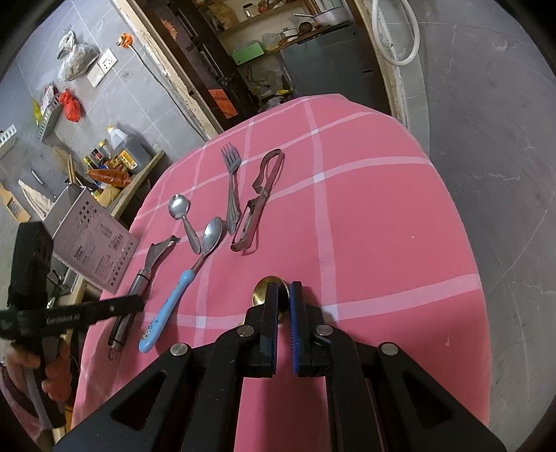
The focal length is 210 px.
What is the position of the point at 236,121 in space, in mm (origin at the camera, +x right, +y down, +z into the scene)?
(-298, -786, 1313)

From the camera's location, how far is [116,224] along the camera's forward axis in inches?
10.62

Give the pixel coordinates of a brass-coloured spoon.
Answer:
(260, 293)

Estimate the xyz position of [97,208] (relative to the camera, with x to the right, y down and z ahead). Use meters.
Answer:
(-0.278, -0.041, 0.236)

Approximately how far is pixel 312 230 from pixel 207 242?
0.109 meters

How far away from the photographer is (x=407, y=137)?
0.530 ft

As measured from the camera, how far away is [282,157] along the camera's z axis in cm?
23.0

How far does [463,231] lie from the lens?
0.093 m

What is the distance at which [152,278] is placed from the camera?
219 millimetres

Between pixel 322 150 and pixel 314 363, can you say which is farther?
pixel 322 150

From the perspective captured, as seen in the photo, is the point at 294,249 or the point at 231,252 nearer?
the point at 294,249

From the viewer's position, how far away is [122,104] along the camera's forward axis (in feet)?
1.846

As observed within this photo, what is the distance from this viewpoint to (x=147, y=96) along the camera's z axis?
56.7 cm

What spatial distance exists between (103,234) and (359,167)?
0.349 meters

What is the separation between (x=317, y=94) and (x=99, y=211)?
1059 millimetres

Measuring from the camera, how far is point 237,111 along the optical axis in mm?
1296

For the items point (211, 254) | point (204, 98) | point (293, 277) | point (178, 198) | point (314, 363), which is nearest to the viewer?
point (314, 363)

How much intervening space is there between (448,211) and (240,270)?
0.499ft
